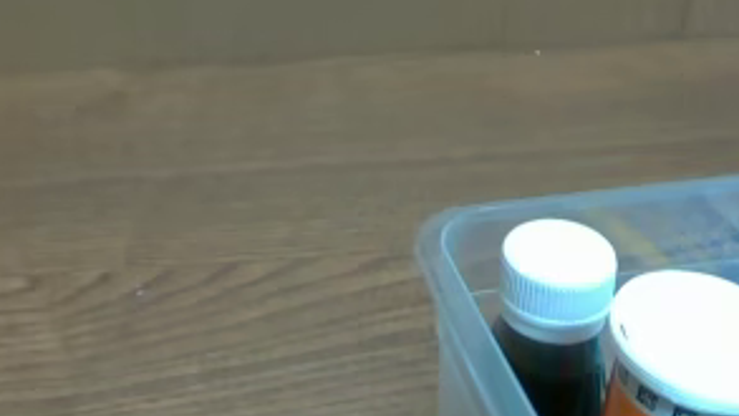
Q: Measure how much further back the point at (x=319, y=54) is relative to the point at (x=298, y=293). A rough figure will do.
A: approx. 0.23 metres
Q: Along the viewing direction, how far away is the point at (x=271, y=306)? A rough figure will do.
A: approx. 0.38 metres
Q: Please compute the straight-line distance between the point at (x=36, y=366) and the point at (x=298, y=293). A rough figure will do.
A: approx. 0.12 metres
Q: Which is farther away in this picture, the point at (x=266, y=160) or the point at (x=170, y=381)?
A: the point at (x=266, y=160)
